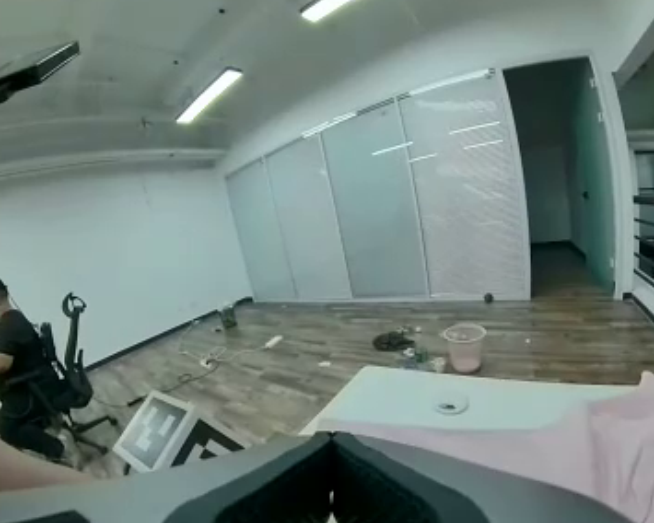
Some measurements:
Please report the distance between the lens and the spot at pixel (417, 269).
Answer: approximately 126.2 inches
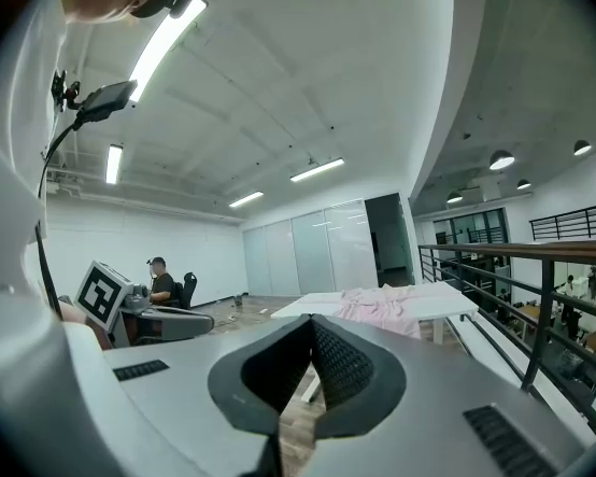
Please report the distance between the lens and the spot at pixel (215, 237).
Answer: approximately 208.8 inches
